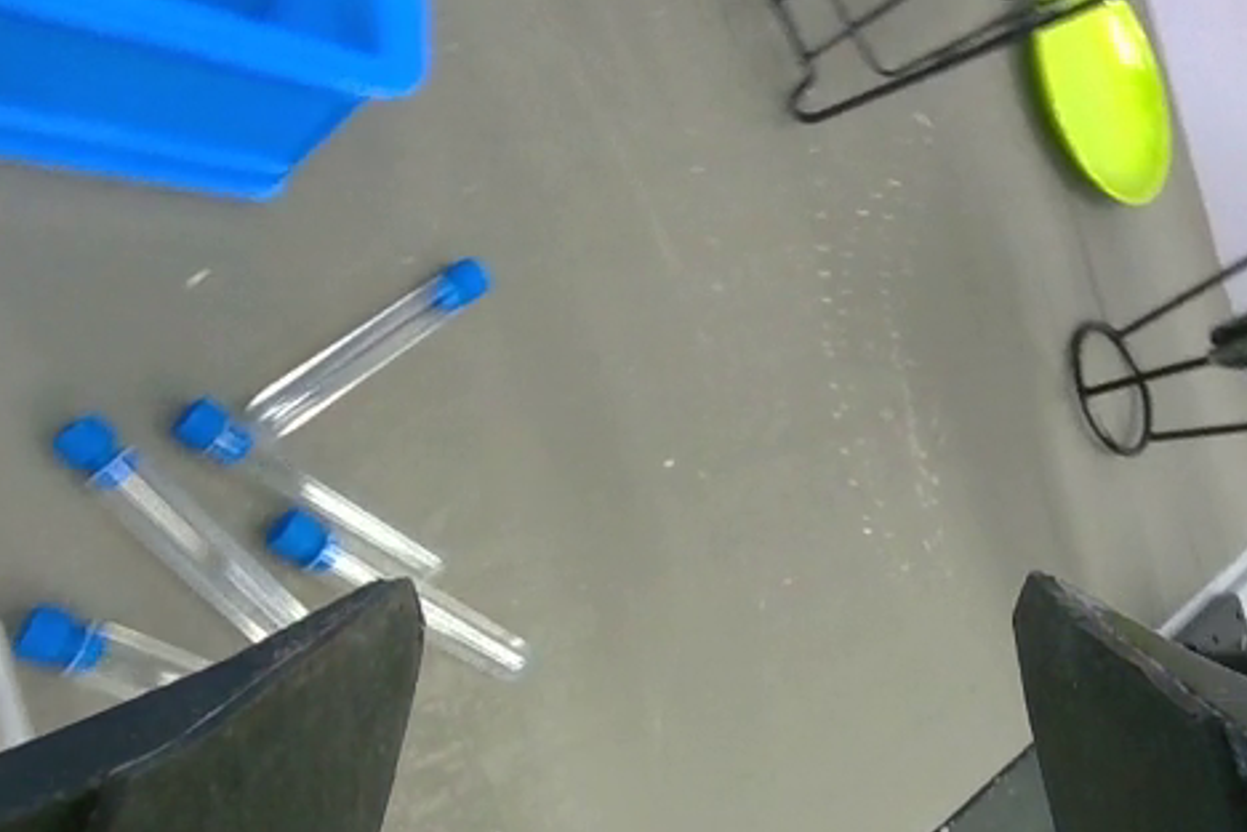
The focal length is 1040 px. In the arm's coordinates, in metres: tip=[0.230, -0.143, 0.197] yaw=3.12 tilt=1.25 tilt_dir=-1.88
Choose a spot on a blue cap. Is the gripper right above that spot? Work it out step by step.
Blue cap: at (57, 641)
Going straight down, the gripper lands at: (293, 677)
Gap right in the picture ≈ -0.059 m
Gap up in the picture ≈ 0.005 m
Picture right, in the arm's axes = (cos(yaw), sin(yaw)) = (cos(3.12), sin(3.12)) = (-1.000, 0.022)
Picture up, in the arm's axes = (-sin(yaw), cos(yaw)) = (-0.022, -1.000)
Move = gap right * picture right + gap up * picture up = -0.059 * (-1.000, 0.022) + 0.005 * (-0.022, -1.000) = (0.059, -0.006) m
New position = tip + move = (0.230, -0.143) + (0.059, -0.006) = (0.289, -0.149) m
Distance to move = sqrt(0.059^2 + (-0.006)^2) = 0.059 m
Lined up (within 0.02 m)? 0.059 >= 0.02, so no
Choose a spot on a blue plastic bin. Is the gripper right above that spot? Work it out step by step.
Blue plastic bin: at (203, 81)
Going straight down, the gripper lands at: (293, 677)
Gap right in the picture ≈ -0.056 m
Gap up in the picture ≈ 0.127 m
Picture right, in the arm's axes = (cos(yaw), sin(yaw)) = (cos(3.12), sin(3.12)) = (-1.000, 0.022)
Picture up, in the arm's axes = (-sin(yaw), cos(yaw)) = (-0.022, -1.000)
Move = gap right * picture right + gap up * picture up = -0.056 * (-1.000, 0.022) + 0.127 * (-0.022, -1.000) = (0.053, -0.128) m
New position = tip + move = (0.230, -0.143) + (0.053, -0.128) = (0.283, -0.271) m
Distance to move = sqrt(0.053^2 + (-0.128)^2) = 0.139 m
Lined up (within 0.02 m)? 0.139 >= 0.02, so no
